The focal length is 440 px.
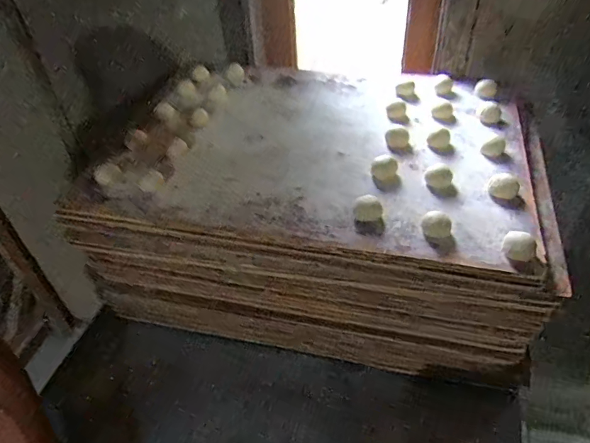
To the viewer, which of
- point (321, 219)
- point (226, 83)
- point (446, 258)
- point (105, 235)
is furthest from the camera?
point (226, 83)

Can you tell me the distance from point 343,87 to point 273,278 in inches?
14.90

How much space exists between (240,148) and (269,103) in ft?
0.412

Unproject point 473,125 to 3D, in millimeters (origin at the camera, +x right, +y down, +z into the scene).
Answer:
(267, -143, 662)

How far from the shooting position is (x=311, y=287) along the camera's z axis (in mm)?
550

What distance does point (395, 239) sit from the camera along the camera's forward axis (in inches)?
19.65

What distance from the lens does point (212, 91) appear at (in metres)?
0.770

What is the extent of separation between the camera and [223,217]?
0.539m

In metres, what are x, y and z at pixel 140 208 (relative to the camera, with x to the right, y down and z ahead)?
(-0.195, -0.016, 0.560)

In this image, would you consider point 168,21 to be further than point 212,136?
Yes

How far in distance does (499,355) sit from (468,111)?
14.41 inches

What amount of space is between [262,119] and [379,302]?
1.115ft

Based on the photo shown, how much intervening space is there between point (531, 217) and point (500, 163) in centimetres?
9.8

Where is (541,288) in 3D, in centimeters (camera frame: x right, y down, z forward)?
(25.8, 7.0, 46.3)

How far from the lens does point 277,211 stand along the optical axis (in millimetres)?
540

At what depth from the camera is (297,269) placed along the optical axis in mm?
534

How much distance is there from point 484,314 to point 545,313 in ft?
0.204

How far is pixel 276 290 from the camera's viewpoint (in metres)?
0.572

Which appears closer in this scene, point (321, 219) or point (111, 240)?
point (321, 219)

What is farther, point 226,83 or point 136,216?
point 226,83

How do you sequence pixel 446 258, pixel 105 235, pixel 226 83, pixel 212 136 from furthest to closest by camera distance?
pixel 226 83 > pixel 212 136 > pixel 105 235 > pixel 446 258

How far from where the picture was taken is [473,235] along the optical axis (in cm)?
49.6

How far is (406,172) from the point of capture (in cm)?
58.1
